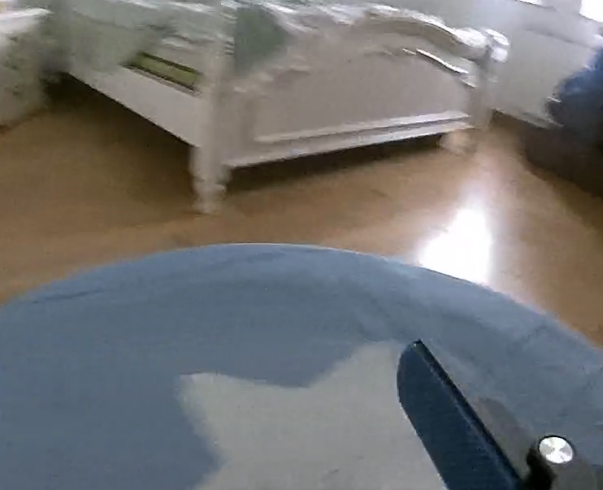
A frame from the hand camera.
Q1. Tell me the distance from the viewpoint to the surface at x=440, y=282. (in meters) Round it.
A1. ~0.44 meters

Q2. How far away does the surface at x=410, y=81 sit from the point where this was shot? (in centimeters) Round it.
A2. ~224 centimeters

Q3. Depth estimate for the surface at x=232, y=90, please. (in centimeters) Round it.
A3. ~154 centimeters

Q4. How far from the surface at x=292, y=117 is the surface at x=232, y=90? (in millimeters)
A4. ~332 millimeters

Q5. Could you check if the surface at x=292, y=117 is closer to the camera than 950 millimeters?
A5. No

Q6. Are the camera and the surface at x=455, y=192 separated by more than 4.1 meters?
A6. No

